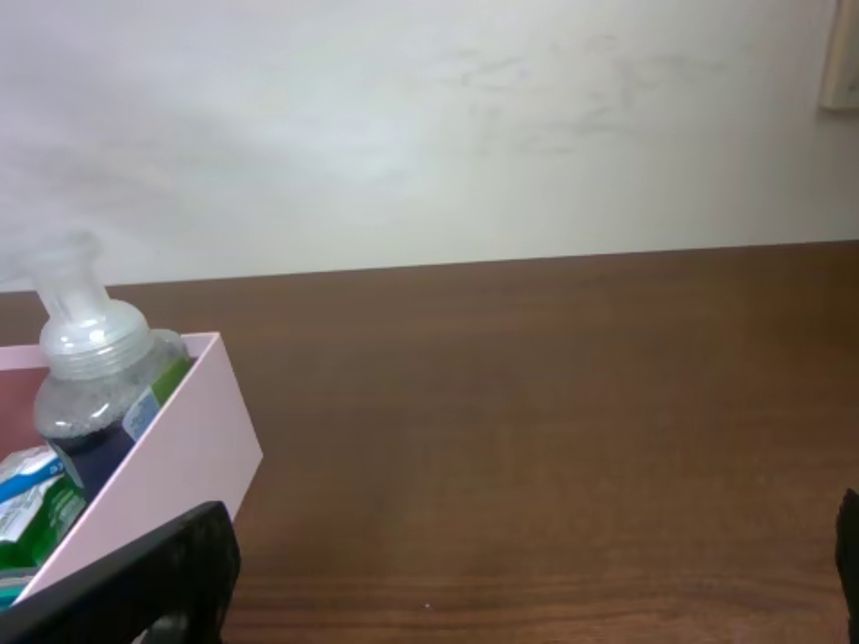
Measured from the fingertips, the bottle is 246 mm away.
